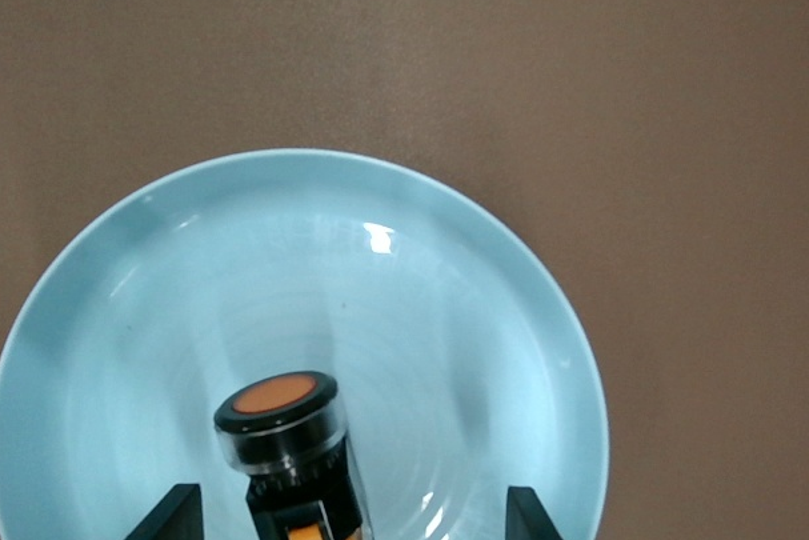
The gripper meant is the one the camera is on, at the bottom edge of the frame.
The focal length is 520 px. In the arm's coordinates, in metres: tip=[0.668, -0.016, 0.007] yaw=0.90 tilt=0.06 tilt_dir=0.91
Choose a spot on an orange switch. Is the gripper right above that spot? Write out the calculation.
Orange switch: at (297, 500)
Where the gripper would land: (354, 514)
Error right in the image: about -0.014 m
Error up in the image: about 0.017 m
Image right, in the arm's axes = (cos(yaw), sin(yaw)) = (cos(0.90), sin(0.90)) = (0.622, 0.783)
Image up, in the arm's axes = (-sin(yaw), cos(yaw)) = (-0.783, 0.622)
Move = error right * image right + error up * image up = -0.014 * (0.622, 0.783) + 0.017 * (-0.783, 0.622) = (-0.022, 0.000) m
New position = tip + move = (0.668, -0.016) + (-0.022, 0.000) = (0.646, -0.016) m
Distance to move = sqrt((-0.022)^2 + 0.000^2) = 0.022 m
Lined up (within 0.02 m)? 0.022 >= 0.02, so no
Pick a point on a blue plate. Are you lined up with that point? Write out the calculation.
Blue plate: at (357, 260)
Where the gripper would land: (354, 514)
Error right in the image: about 0.003 m
Error up in the image: about 0.082 m
Image right, in the arm's axes = (cos(yaw), sin(yaw)) = (cos(0.90), sin(0.90)) = (0.622, 0.783)
Image up, in the arm's axes = (-sin(yaw), cos(yaw)) = (-0.783, 0.622)
Move = error right * image right + error up * image up = 0.003 * (0.622, 0.783) + 0.082 * (-0.783, 0.622) = (-0.062, 0.053) m
New position = tip + move = (0.668, -0.016) + (-0.062, 0.053) = (0.606, 0.037) m
Distance to move = sqrt((-0.062)^2 + 0.053^2) = 0.082 m
Lined up (within 0.02 m)? 0.082 >= 0.02, so no
